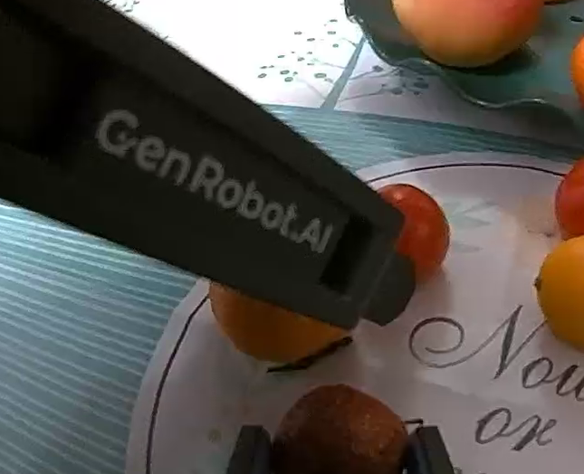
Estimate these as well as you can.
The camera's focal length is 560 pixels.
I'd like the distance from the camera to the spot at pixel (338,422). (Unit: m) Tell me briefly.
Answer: The camera sees the spot at pixel (338,422) at a depth of 0.110 m.
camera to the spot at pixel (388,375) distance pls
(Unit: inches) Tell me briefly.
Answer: From the lens, the spot at pixel (388,375) is about 5.7 in away.
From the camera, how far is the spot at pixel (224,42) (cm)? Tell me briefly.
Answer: The spot at pixel (224,42) has a depth from the camera of 29.4 cm.
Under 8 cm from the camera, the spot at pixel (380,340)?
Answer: No.
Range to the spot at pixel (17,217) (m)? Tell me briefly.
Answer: From where the picture was taken, the spot at pixel (17,217) is about 0.229 m away.
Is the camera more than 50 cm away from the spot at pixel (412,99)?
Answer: No.
